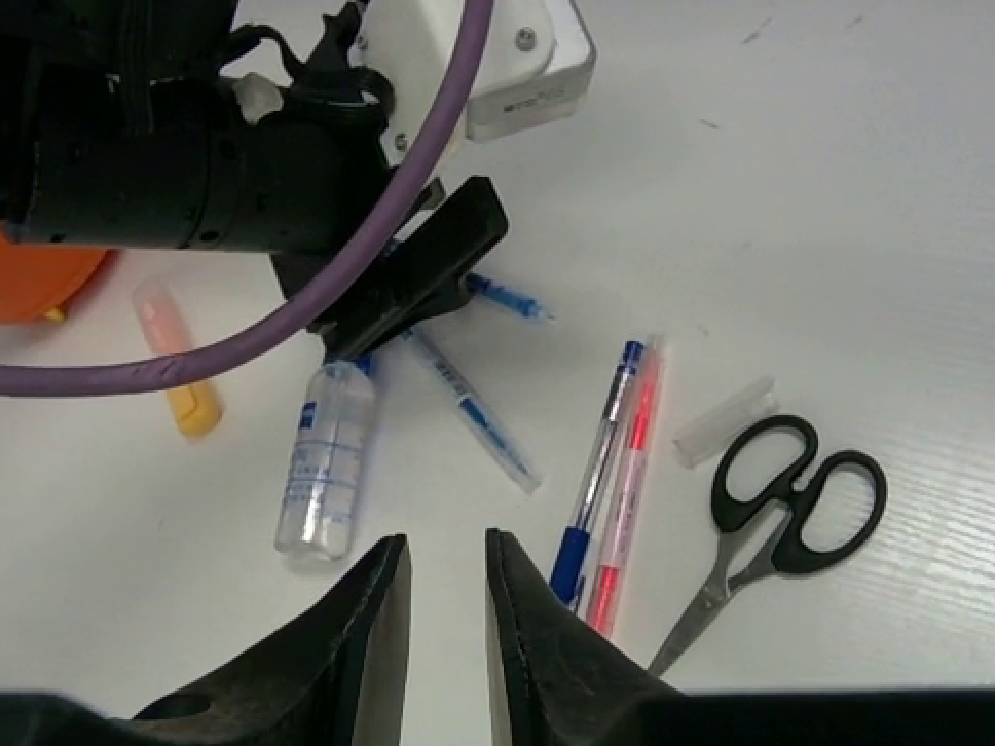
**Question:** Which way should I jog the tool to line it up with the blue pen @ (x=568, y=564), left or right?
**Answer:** Right

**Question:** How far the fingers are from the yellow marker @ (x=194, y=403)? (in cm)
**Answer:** 31.0 cm

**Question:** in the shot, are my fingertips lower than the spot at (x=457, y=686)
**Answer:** No

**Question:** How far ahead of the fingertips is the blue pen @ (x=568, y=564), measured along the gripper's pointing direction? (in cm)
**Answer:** 8.8 cm

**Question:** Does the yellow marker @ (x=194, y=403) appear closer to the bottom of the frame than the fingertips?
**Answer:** No

